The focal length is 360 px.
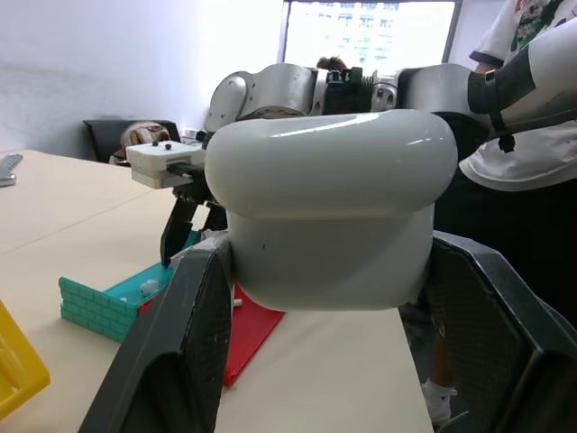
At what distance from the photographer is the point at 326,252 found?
8.6cm

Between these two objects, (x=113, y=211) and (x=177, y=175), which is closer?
(x=177, y=175)

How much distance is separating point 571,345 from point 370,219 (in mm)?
42

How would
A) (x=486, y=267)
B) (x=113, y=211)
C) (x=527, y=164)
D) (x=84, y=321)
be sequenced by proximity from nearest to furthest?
(x=486, y=267), (x=84, y=321), (x=113, y=211), (x=527, y=164)

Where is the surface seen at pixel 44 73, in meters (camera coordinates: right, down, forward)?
(-0.586, -0.349, 0.849)

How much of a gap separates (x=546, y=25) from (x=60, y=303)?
93.4cm

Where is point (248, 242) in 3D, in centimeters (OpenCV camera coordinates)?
(-1.0, 0.6, 8.9)

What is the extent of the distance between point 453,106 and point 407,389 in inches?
8.61

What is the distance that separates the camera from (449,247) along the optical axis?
8.2cm

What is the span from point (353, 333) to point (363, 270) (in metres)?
0.25

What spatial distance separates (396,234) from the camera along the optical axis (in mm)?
83

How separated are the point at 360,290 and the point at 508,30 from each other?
0.95 meters

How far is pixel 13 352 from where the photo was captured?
18.2 centimetres

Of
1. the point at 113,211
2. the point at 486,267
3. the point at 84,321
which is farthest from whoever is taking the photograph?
the point at 113,211

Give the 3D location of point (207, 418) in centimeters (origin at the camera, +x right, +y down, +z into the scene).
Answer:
(-1.6, 3.9, 6.9)

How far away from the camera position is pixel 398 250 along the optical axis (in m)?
0.08

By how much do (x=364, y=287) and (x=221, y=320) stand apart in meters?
0.04

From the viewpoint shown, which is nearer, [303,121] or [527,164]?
[303,121]

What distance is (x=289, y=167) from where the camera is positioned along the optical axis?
0.07 m

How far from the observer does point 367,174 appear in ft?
0.24

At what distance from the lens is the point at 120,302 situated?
259 millimetres

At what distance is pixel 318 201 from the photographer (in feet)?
0.25

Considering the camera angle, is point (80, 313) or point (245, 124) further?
point (80, 313)
